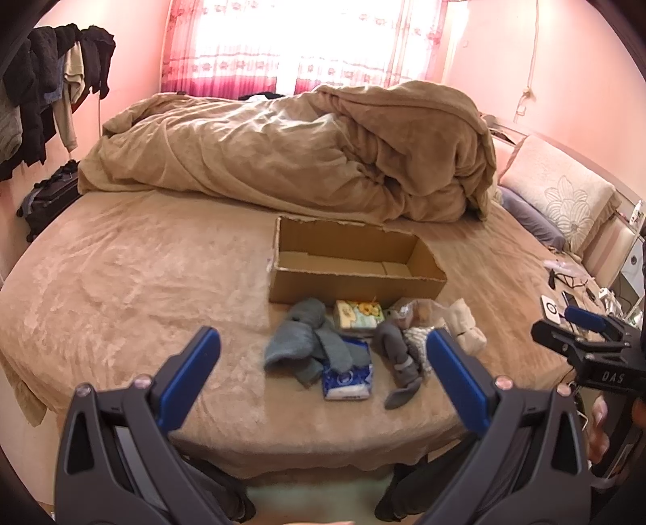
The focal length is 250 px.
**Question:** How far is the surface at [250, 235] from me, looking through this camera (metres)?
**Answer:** 0.449 m

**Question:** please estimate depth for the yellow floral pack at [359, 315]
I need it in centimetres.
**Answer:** 31.5 cm

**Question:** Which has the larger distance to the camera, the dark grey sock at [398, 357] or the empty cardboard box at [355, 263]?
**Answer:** the empty cardboard box

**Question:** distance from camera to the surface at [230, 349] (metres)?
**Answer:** 0.267 m

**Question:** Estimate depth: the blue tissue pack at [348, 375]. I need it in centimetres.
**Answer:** 25.8 cm

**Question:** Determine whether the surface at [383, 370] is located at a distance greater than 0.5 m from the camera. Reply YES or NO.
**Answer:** NO

